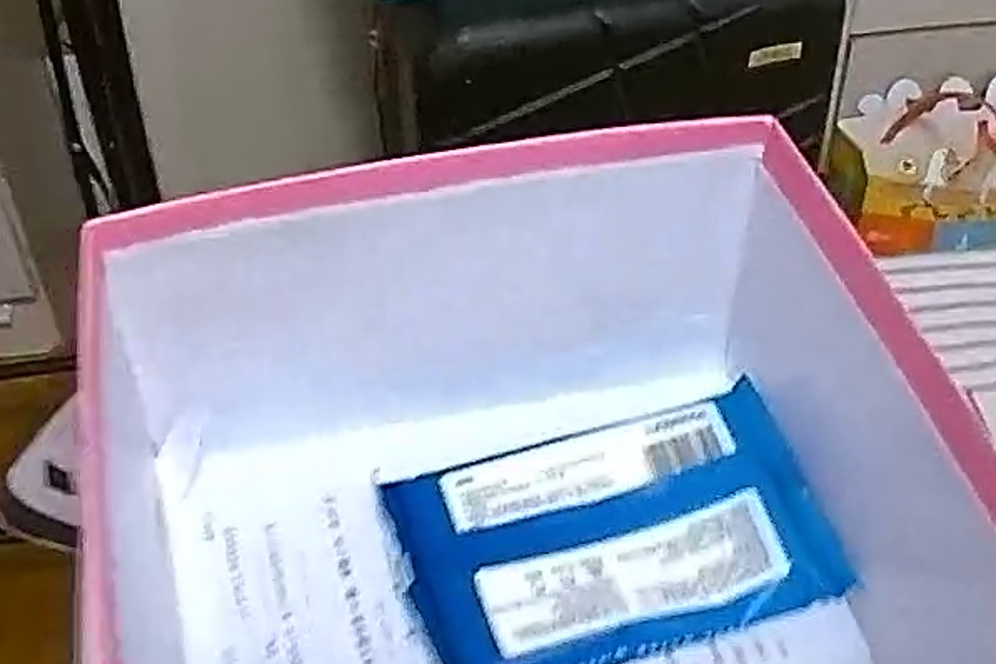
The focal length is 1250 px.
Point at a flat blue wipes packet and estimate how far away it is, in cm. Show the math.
Position in the image: (614, 559)
Endpoints: (410, 600), (806, 485)
Size in pixels = sqrt((806 - 410)^2 + (600 - 485)^2) = 412 px
Physical size ≈ 12.6 cm
Distance from the camera = focal length * physical size / size in pixels = 1250 * 12.6 / 412 = 38.2 cm
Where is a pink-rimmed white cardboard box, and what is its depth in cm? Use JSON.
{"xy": [981, 467], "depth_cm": 29.0}
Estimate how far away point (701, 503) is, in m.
0.383
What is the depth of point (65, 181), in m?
1.255
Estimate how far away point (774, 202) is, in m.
0.370
